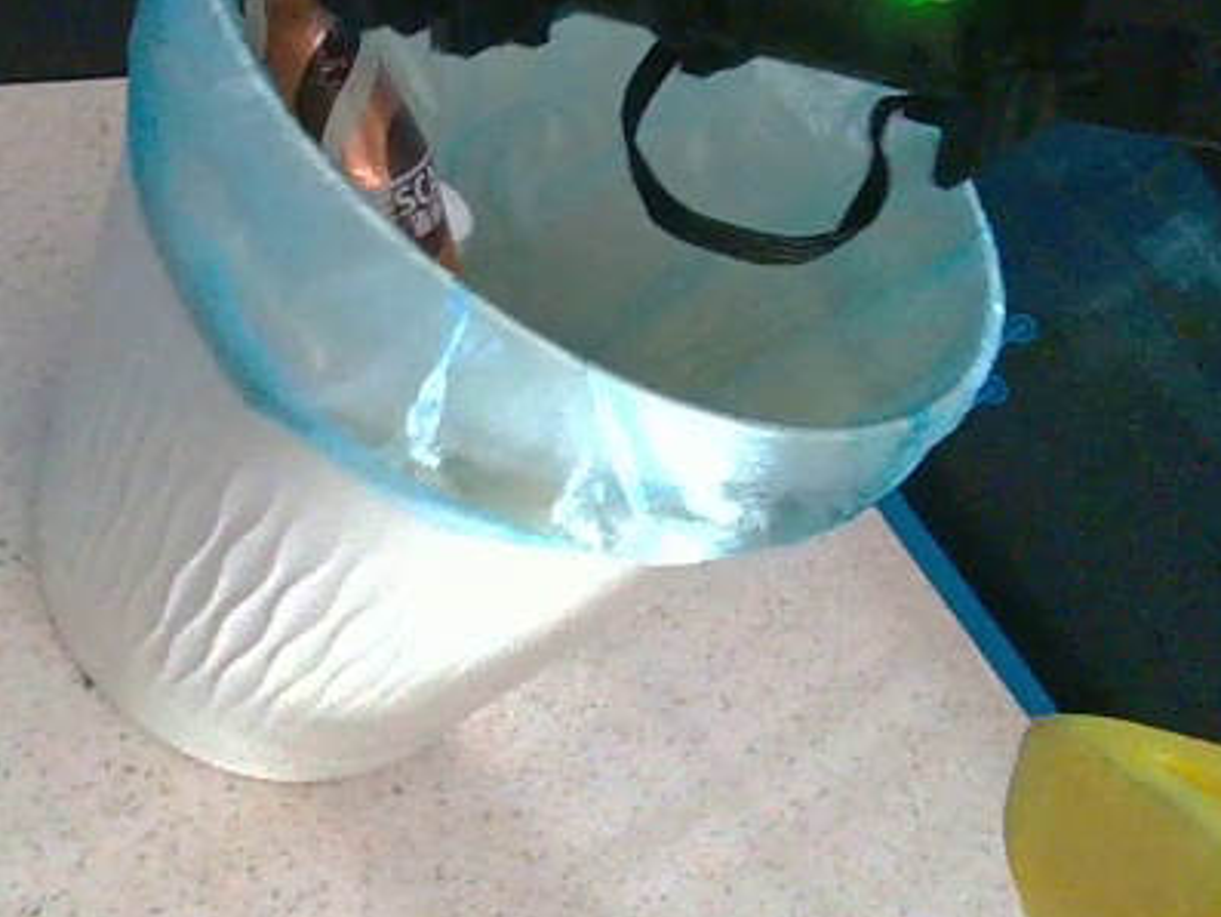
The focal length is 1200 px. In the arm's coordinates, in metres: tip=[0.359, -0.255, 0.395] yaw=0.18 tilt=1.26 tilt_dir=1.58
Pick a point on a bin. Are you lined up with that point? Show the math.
Bin: pixel (287, 598)
Where the gripper would land if lowered vertically: below the image
Error right in the image ≈ 0.049 m
Error up in the image ≈ 0.142 m
Image right, in the arm's axes = (cos(yaw), sin(yaw)) = (cos(0.18), sin(0.18)) = (0.984, 0.179)
Image up, in the arm's axes = (-sin(yaw), cos(yaw)) = (-0.179, 0.984)
Move = error right · image right + error up · image up = 0.049 · (0.984, 0.179) + 0.142 · (-0.179, 0.984) = (0.023, 0.148) m
Target = tip + move = (0.359, -0.255) + (0.023, 0.148) = (0.382, -0.107) m
Length of the move = √(0.023² + 0.148²) = 0.150 m
Lined up (within 0.02 m)? 0.150 ≥ 0.02, so no
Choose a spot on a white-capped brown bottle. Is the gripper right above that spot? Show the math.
White-capped brown bottle: pixel (379, 161)
Where the gripper would land if lowered vertically: below the image
Error right in the image ≈ 0.036 m
Error up in the image ≈ 0.247 m
Image right, in the arm's axes = (cos(yaw), sin(yaw)) = (cos(0.18), sin(0.18)) = (0.984, 0.179)
Image up, in the arm's axes = (-sin(yaw), cos(yaw)) = (-0.179, 0.984)
Move = error right · image right + error up · image up = 0.036 · (0.984, 0.179) + 0.247 · (-0.179, 0.984) = (-0.009, 0.249) m
Target = tip + move = (0.359, -0.255) + (-0.009, 0.249) = (0.350, -0.006) m
Length of the move = √((-0.009)² + 0.249²) = 0.249 m
Lined up (within 0.02 m)? 0.249 ≥ 0.02, so no
